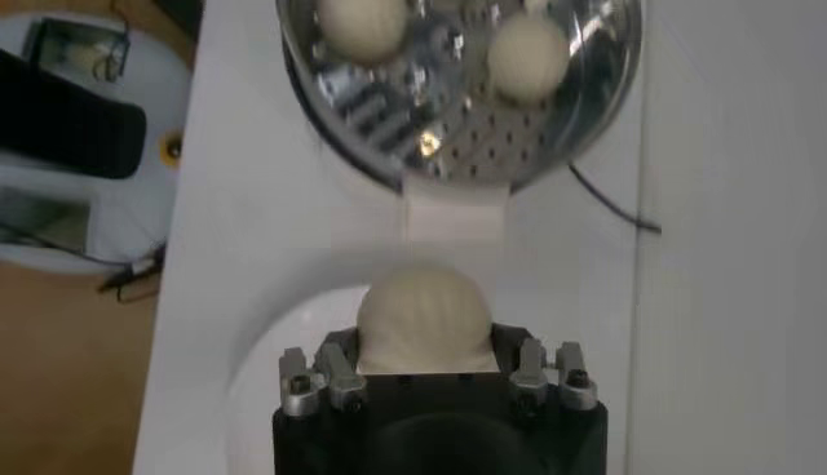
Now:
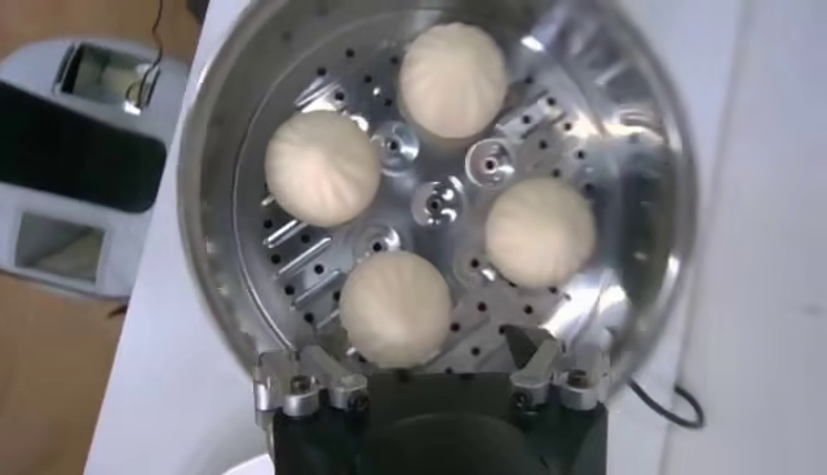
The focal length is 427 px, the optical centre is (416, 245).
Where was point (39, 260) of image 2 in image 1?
[23, 237]
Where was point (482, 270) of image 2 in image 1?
[488, 93]
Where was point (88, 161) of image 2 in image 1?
[74, 125]
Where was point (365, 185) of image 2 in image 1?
[399, 19]
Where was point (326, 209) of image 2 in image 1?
[374, 35]
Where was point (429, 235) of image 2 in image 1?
[446, 70]
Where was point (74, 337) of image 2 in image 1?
[61, 321]
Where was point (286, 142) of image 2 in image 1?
out of view
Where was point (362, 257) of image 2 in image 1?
[398, 86]
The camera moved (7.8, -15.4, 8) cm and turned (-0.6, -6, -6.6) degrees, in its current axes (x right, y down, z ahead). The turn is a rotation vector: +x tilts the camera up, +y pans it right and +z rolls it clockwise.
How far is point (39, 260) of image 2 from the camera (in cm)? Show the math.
Match in image 1: (23, 237)
Lens distortion: small
Corrected for the turn = (23, 237) rotated by (0.6, 6, 6.6) degrees = (102, 194)
Parallax in y = 194 - 260 = -66 px
Pixels from centre = 194 - 245 = -51 px
Depth = (focal length * move down - pixels from centre * move ahead) / parallax = (427 * (-15.4) - (-51) * 8) / (-66) = (-6575.8 - (-408)) / (-66) = -6167.8 / (-66) = 93.5 cm
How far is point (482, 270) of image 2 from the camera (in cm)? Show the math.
Match in image 1: (488, 93)
Lens distortion: small
Corrected for the turn = (488, 93) rotated by (0.6, 6, 6.6) degrees = (553, 96)
Parallax in y = 96 - 270 = -174 px
Pixels from centre = 96 - 245 = -149 px
Depth = (focal length * move down - pixels from centre * move ahead) / parallax = (427 * (-15.4) - (-149) * 8) / (-174) = (-6575.8 - (-1192)) / (-174) = -5383.8 / (-174) = 30.9 cm
